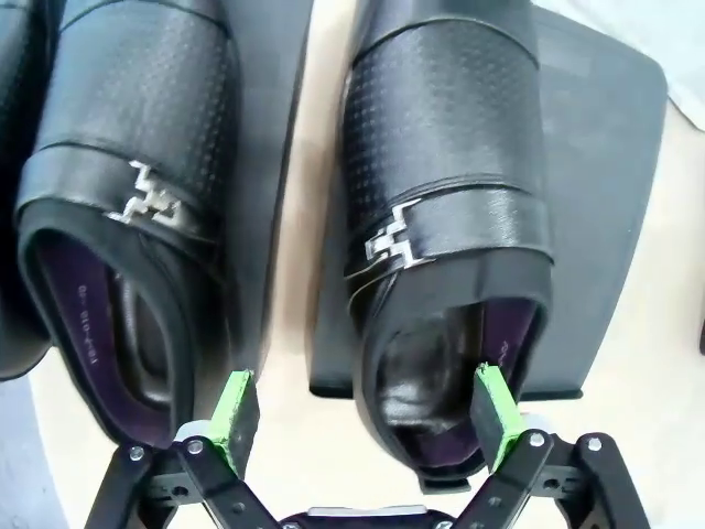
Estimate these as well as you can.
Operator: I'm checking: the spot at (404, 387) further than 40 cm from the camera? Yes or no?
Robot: no
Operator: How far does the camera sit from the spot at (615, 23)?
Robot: 24.7 cm
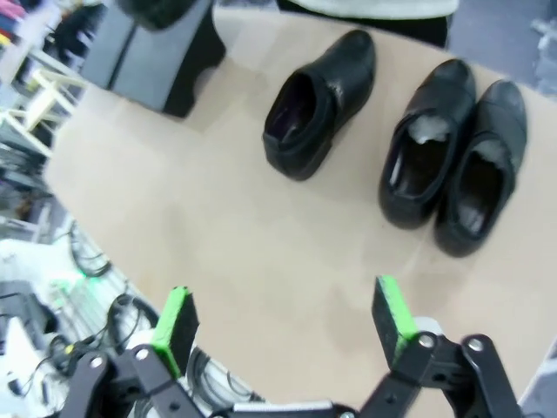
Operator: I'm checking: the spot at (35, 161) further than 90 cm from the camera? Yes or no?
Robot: yes
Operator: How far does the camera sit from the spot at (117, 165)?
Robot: 61.5 cm
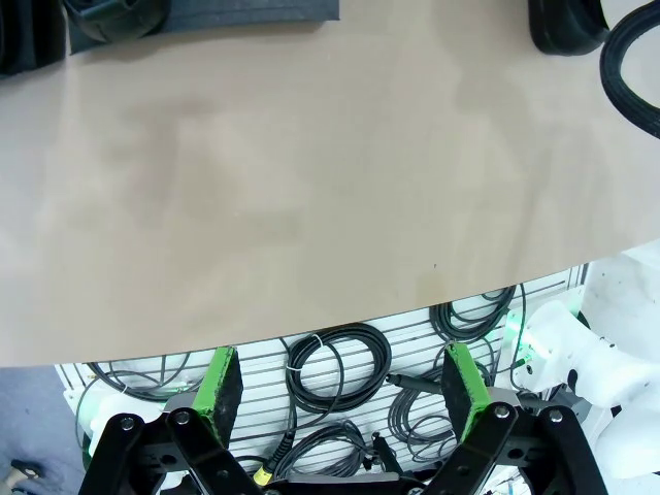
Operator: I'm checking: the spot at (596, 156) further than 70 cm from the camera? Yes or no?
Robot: no
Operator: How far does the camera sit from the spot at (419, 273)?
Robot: 41.1 cm
